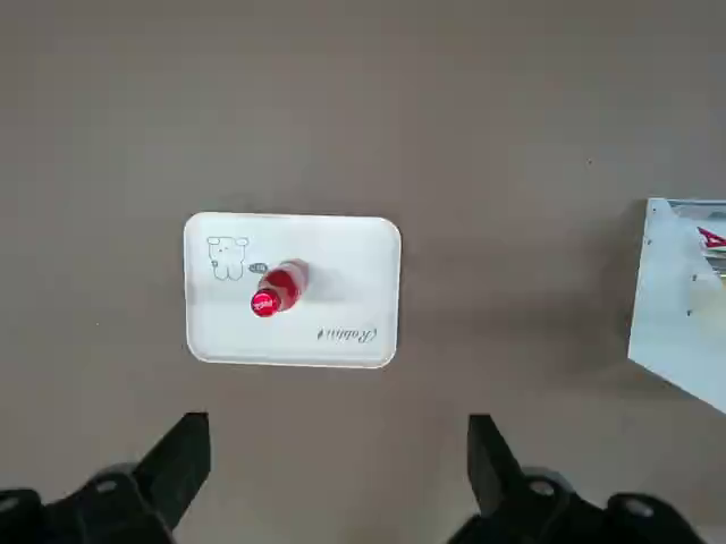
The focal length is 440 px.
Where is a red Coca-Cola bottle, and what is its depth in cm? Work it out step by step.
Pixel: (280, 288)
Opposite edges: (266, 273), (295, 303)
Size in pixels = √((295 − 266)² + (303 − 273)²) = 42 px
Real size ≈ 5.1 cm
Distance from the camera = focal length × real size ÷ size in pixels = 440 × 5.1 ÷ 42 = 53.4 cm
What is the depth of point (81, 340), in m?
0.659
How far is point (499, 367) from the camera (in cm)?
66.0
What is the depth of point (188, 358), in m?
0.662
